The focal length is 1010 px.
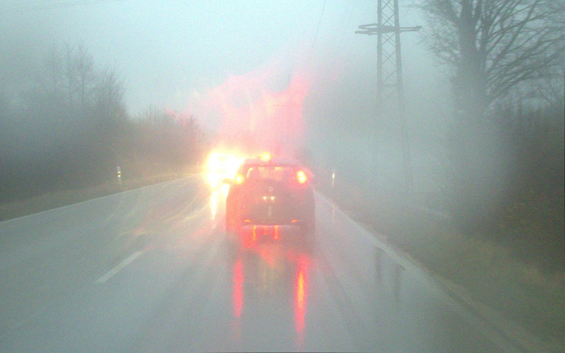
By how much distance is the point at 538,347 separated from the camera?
846 cm

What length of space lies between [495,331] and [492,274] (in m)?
3.85

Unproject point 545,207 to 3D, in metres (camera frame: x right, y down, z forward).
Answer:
(4.44, 0.58, 16.89)

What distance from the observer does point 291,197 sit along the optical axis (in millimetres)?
17602

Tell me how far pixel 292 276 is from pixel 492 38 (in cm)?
1092

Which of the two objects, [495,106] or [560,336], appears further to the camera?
[495,106]

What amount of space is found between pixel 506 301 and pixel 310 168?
762 cm

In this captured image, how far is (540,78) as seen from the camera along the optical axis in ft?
85.5

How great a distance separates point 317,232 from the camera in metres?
17.6

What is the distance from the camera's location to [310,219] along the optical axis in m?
17.6

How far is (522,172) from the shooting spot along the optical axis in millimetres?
19104

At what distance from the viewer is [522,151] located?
18995 mm

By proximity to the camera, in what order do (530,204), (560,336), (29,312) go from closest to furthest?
(560,336)
(29,312)
(530,204)

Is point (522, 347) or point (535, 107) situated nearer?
point (522, 347)

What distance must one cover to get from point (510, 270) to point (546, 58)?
49.7 feet

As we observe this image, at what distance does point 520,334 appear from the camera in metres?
8.84

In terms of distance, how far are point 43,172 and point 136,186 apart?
4.07 m

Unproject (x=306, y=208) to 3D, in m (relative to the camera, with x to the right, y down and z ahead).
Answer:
(0.45, 0.61, 17.60)

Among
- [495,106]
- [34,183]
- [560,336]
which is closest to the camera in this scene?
[560,336]

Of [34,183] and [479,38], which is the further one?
[34,183]

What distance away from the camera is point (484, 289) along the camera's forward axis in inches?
462

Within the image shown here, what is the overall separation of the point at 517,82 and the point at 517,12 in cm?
321

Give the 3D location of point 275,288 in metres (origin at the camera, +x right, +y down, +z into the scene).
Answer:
(-0.08, 2.00, 17.50)
